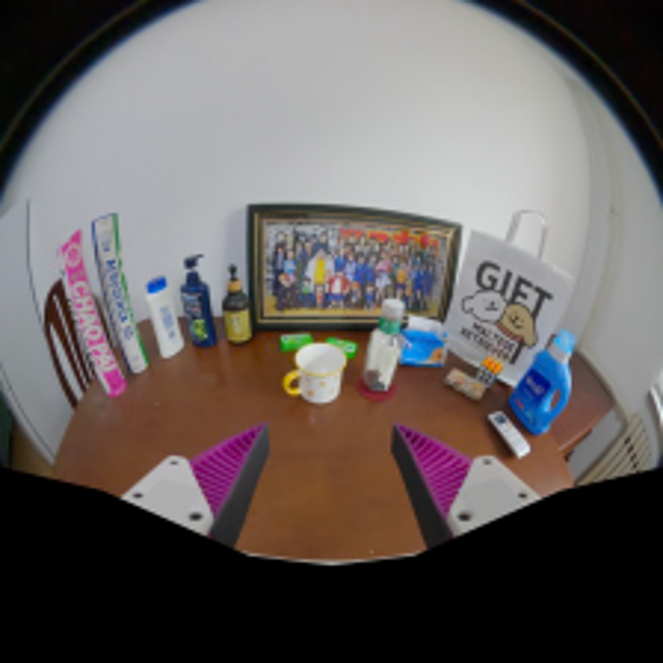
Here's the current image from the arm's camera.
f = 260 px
Need depth of the framed group photograph at [353, 261] from the camera. about 67.5cm
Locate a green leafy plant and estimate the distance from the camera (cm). No green leafy plant in view, so I can't say.
is there a brown wooden table here
True or false? true
Can you tell how far the blue bottle at [546, 383] is from the camera? about 40.6cm
